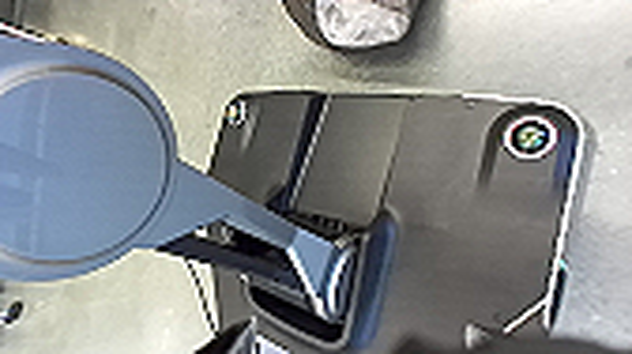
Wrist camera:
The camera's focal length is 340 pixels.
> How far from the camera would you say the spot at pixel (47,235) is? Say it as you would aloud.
eight inches
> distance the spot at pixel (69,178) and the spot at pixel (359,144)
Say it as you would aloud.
nineteen inches
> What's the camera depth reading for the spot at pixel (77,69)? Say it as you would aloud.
eight inches
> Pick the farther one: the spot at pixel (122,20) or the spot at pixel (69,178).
the spot at pixel (122,20)
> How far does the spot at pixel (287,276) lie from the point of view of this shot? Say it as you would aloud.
eighteen inches
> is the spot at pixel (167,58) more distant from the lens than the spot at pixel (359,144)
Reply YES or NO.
YES
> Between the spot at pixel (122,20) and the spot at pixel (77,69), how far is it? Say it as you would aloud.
sixty-nine inches
